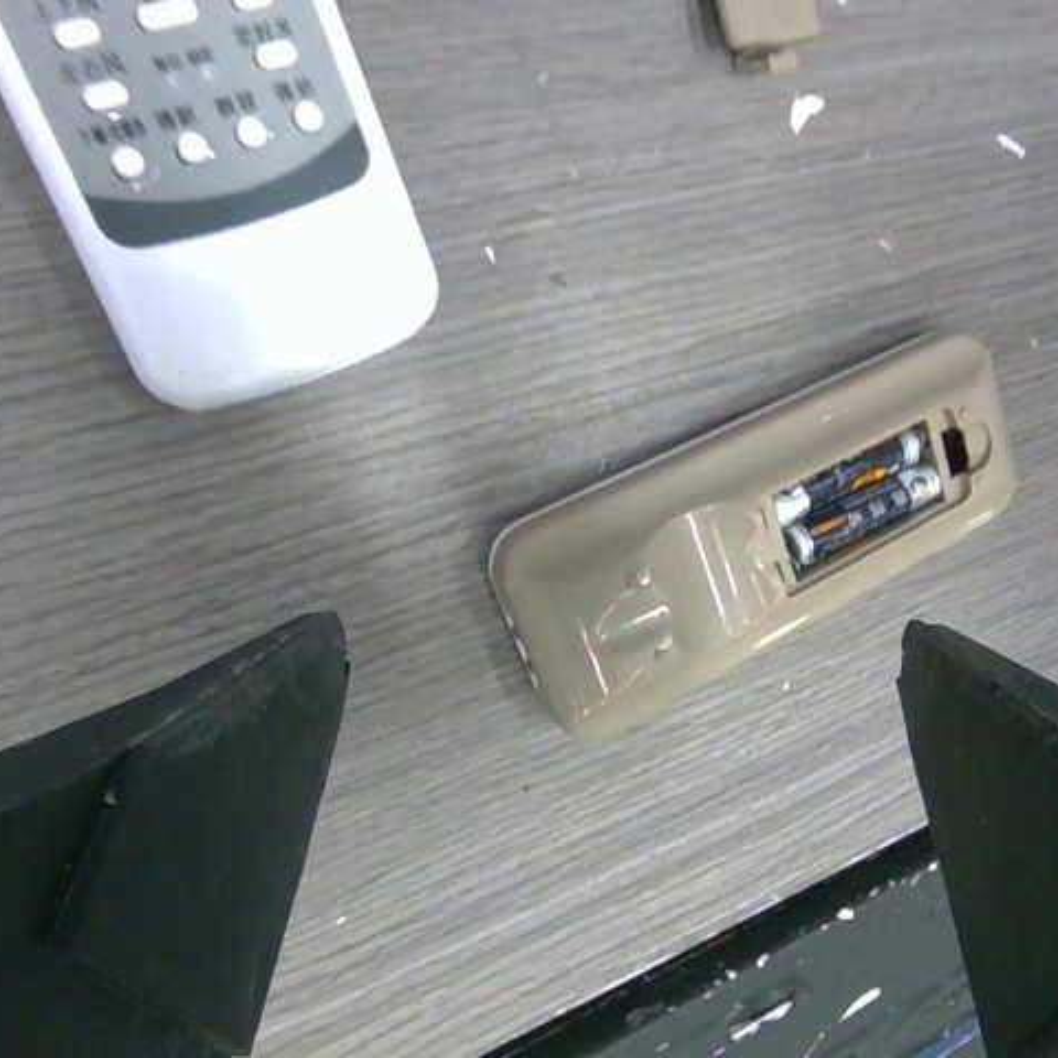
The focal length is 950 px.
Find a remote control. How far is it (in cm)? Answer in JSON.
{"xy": [192, 109], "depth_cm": 15.1}
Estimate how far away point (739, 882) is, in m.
0.243
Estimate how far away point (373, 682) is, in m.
0.194
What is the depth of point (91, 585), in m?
0.170
